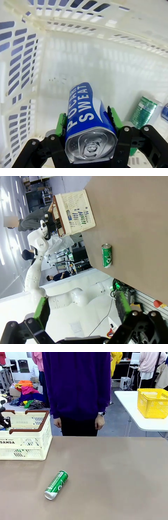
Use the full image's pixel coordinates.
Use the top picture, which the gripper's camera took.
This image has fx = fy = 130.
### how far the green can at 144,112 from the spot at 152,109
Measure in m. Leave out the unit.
0.018

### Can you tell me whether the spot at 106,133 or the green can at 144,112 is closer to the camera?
spot at 106,133

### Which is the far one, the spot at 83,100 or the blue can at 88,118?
spot at 83,100

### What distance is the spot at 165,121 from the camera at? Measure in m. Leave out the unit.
0.263

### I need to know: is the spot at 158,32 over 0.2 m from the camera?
no

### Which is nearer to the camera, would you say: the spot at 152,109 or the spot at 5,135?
spot at 5,135

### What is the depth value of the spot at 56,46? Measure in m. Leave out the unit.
0.239

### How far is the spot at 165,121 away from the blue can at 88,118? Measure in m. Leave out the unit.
0.258

